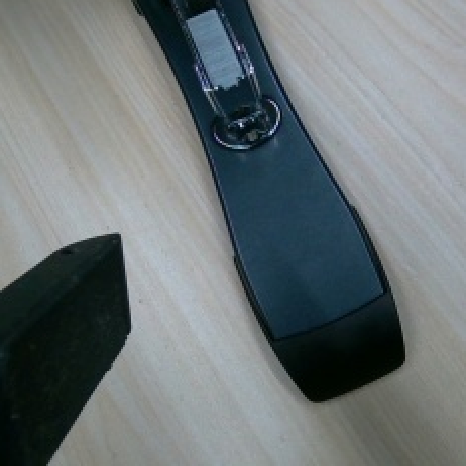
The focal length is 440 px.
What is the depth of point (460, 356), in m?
0.158
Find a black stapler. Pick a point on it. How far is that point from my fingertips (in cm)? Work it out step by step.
Where the fingertips would meet: pixel (330, 257), depth ≈ 11.2 cm
Black stapler: pixel (309, 269), depth ≈ 15.7 cm
Ahead = object depth - fingertip depth = 15.7 - 11.2 = 4.5 cm
Right of the fingertips ≈ -0.4 cm
Down from the fingertips ≈ 0.8 cm
Total distance = √(ahead² + right² + down²) = √(4.5² + (-0.4)² + 0.8²) = 4.6 cm
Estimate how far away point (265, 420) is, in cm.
15.9
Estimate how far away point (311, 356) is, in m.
0.150
